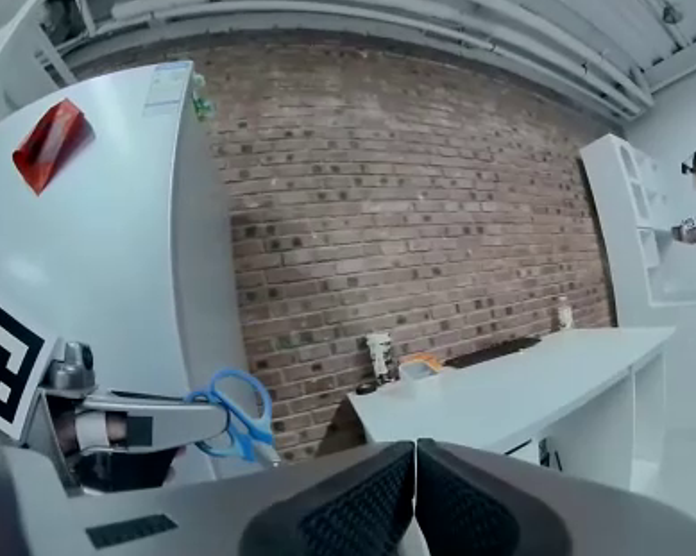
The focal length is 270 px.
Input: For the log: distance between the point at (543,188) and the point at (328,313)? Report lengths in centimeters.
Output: 141.1 cm
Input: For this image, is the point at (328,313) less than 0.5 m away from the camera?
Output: Nope.
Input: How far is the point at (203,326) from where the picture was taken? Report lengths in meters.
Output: Close to 0.489 m.
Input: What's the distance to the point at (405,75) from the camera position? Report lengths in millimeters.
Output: Estimated at 1263 mm.
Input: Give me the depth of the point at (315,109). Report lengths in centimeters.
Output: It's about 113.9 cm away.
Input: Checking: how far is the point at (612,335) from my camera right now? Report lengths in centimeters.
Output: Approximately 74.9 cm.
